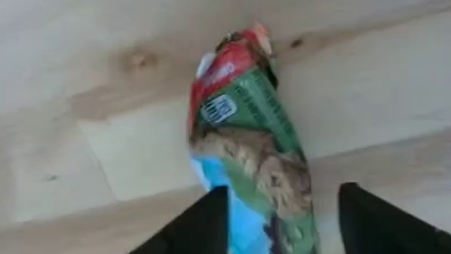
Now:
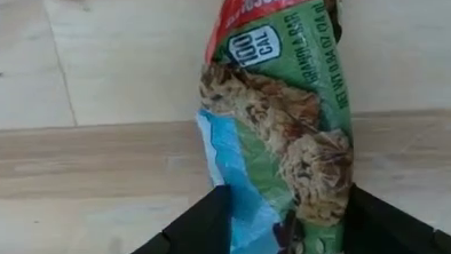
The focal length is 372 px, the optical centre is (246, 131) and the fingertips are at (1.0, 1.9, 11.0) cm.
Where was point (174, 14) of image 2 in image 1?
[172, 116]
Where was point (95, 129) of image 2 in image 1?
[131, 203]
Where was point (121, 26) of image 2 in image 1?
[136, 130]
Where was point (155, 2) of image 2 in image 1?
[156, 112]
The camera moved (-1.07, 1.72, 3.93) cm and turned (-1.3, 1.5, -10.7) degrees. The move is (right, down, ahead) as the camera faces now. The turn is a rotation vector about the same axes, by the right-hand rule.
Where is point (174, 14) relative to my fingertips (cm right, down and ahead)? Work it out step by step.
In image 1: (172, 116)
Lens distortion: small
Corrected for the turn = (172, 116) rotated by (1.3, -1.5, 10.7) degrees = (167, 93)
Disparity in y = 93 - 14 = 79 px
Pixels from centre = 93 - 131 = -38 px
Depth = (focal length · move down - pixels from centre · move ahead) / disparity = (372 · 1.72 - (-38) · 3.93) / 79 = (639.84 - (-149.34)) / 79 = 789.18 / 79 = 10.0 cm
Right of the camera = (x - centre x) · depth / focal length = (174 - 246) · 10.0 / 372 = -1.9 cm
Down from the camera = (y - centre y) · depth / focal length = (14 - 131) · 10.0 / 372 = -3.1 cm
Offset = (right, down, depth) - fingertips = (-1.9, -3.1, 10.0) - (1.0, 1.9, 11.0) = (-2.9, -5.0, -1.0) cm
Between the fingers? no
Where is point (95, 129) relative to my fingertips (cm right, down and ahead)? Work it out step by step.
In image 1: (131, 203)
Lens distortion: small
Corrected for the turn = (131, 203) rotated by (1.3, -1.5, 10.7) degrees = (110, 171)
Disparity in y = 171 - 129 = 42 px
Pixels from centre = 171 - 131 = 40 px
Depth = (focal length · move down - pixels from centre · move ahead) / disparity = (372 · 1.72 - 40 · 3.93) / 42 = (639.84 - 157.2) / 42 = 482.64 / 42 = 11.5 cm
Right of the camera = (x - centre x) · depth / focal length = (95 - 246) · 11.5 / 372 = -4.7 cm
Down from the camera = (y - centre y) · depth / focal length = (129 - 131) · 11.5 / 372 = -0.1 cm
Offset = (right, down, depth) - fingertips = (-4.7, -0.1, 11.5) - (1.0, 1.9, 11.0) = (-5.7, -2.0, 0.5) cm
Between the fingers? no
